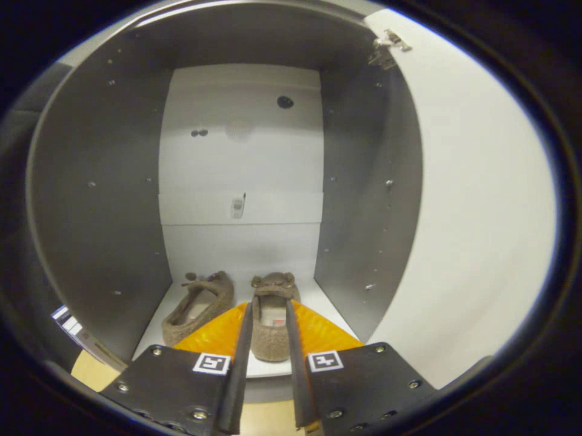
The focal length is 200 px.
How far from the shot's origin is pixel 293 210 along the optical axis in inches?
15.66

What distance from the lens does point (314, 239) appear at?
16.67 inches

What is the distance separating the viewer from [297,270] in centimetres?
43.0

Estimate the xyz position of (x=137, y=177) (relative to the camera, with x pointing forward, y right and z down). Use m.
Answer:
(0.245, -0.243, -0.079)

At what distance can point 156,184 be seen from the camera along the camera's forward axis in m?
0.32

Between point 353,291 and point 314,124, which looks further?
point 314,124

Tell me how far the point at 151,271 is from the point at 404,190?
406mm

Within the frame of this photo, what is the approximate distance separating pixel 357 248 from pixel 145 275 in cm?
34.5

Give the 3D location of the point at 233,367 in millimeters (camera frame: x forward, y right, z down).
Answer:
(60, -23, 74)

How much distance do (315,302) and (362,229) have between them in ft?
0.63

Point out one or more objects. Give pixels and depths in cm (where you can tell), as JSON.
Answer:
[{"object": "soft brown fuzzy slipper-style shoe", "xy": [271, 327]}, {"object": "open white shoe cabinet", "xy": [242, 157], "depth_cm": 36.3}]

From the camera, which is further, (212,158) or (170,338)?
(212,158)

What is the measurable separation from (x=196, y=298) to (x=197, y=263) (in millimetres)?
118

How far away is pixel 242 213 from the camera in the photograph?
375 millimetres

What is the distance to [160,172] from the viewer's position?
12.75 inches

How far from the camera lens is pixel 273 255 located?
0.41m

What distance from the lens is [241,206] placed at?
1.222 feet

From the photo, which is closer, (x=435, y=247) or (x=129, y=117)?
(x=435, y=247)
